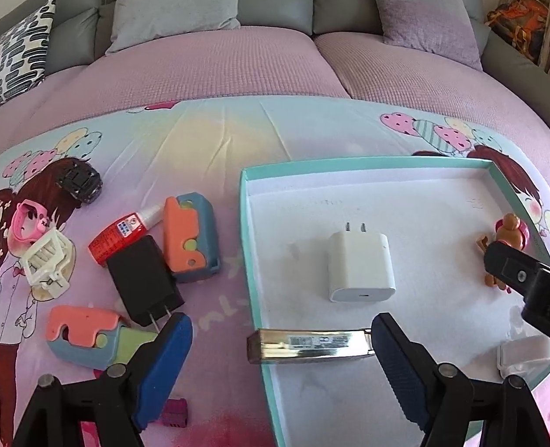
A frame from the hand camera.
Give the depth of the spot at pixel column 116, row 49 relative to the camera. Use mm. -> 555
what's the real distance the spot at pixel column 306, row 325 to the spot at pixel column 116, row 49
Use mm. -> 847
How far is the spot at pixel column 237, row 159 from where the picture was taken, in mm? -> 255
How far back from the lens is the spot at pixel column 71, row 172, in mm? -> 226
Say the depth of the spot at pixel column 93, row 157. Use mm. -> 263
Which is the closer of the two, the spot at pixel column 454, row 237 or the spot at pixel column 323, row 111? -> spot at pixel column 454, row 237
